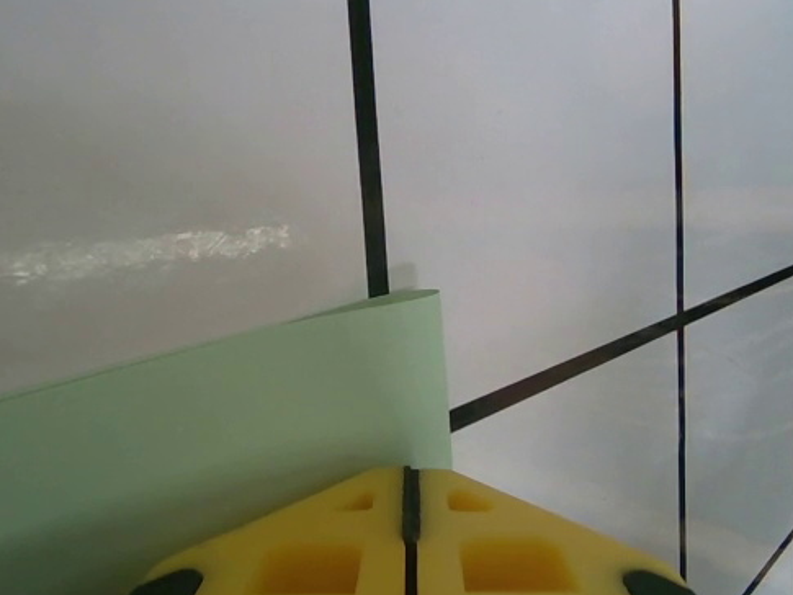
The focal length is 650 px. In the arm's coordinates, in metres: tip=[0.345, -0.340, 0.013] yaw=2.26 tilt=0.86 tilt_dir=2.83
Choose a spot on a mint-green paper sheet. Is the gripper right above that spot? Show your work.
Mint-green paper sheet: pixel (33, 504)
Going straight down, the gripper lands at: (388, 489)
Gap right in the picture ≈ -0.047 m
Gap up in the picture ≈ 0.012 m, ignoring height (the point only appears below the landing spot because of the viewpoint)
Picture right, in the arm's axes = (cos(yaw), sin(yaw)) = (cos(2.26), sin(2.26)) = (-0.636, 0.772)
Picture up, in the arm's axes = (-sin(yaw), cos(yaw)) = (-0.772, -0.636)
Move = gap right × picture right + gap up × picture up = -0.047 × (-0.636, 0.772) + 0.012 × (-0.772, -0.636) = (0.021, -0.044) m
New position = tip + move = (0.345, -0.340) + (0.021, -0.044) = (0.366, -0.384) m
Length of the move = √(0.021² + (-0.044)²) = 0.049 m
Lined up (within 0.02 m)? 0.049 ≥ 0.02, so no
